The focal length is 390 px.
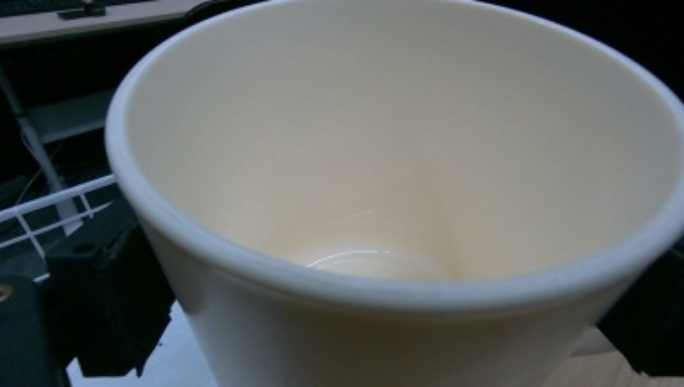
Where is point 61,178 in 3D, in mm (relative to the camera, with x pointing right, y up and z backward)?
(-1196, 65, -1645)

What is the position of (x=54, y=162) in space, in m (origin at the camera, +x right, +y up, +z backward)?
(-1.292, 0.141, -1.734)

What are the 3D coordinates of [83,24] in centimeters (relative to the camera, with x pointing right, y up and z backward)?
(-82.9, 54.2, -123.9)

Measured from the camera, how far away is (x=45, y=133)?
1.477m

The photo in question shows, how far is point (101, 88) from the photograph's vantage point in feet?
5.764

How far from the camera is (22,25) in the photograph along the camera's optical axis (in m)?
1.195

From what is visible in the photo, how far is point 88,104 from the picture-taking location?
1567 millimetres

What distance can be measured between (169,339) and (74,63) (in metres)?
1.709

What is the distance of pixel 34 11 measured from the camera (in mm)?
1266

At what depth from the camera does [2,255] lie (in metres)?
1.465

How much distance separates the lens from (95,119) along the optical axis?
154.0cm

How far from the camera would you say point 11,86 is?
139.8cm

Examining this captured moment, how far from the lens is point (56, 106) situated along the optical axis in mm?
1535

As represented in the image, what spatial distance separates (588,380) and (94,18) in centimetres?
158.0
